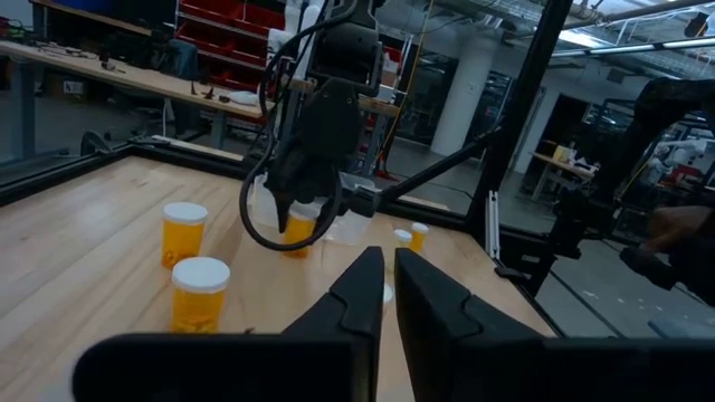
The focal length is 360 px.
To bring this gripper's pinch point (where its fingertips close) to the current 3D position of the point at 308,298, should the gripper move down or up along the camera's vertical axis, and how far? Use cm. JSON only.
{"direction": "down", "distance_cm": 8.7}

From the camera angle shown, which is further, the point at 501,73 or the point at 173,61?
the point at 501,73

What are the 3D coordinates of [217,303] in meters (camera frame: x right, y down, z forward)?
(-0.118, 0.081, 0.299)

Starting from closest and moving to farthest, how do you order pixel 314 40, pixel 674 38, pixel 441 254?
pixel 314 40 → pixel 441 254 → pixel 674 38

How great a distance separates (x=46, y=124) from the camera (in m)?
3.03

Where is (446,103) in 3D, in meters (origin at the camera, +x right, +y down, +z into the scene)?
(1.215, -1.444, 5.092)

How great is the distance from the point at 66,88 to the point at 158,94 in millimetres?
2431

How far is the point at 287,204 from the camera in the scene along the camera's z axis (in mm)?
456

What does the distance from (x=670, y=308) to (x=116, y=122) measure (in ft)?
17.51

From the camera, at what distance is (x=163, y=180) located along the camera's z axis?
61.5 centimetres

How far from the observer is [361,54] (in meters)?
0.40

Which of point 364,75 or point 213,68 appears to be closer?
point 364,75

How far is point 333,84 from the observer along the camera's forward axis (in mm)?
344

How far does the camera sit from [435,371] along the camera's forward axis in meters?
0.07

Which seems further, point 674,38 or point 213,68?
point 674,38

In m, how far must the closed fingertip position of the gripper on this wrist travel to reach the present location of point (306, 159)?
0.29

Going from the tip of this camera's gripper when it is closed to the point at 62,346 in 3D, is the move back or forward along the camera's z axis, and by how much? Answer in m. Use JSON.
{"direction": "forward", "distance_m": 0.155}

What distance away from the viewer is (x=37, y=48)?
6.969 feet

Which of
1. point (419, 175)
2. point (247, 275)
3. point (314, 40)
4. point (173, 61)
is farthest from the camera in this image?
point (173, 61)

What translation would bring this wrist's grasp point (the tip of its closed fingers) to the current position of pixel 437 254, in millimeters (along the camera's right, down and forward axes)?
(129, 68, 545)

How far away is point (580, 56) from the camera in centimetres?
485.4

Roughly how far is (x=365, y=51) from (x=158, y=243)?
0.33m

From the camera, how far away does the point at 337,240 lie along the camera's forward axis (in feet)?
1.92

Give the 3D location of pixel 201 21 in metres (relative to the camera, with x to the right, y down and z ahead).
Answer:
(-1.455, -1.690, 3.294)

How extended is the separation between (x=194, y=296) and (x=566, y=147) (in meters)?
5.31

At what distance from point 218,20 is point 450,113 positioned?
315.9 cm

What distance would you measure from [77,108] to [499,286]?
14.802ft
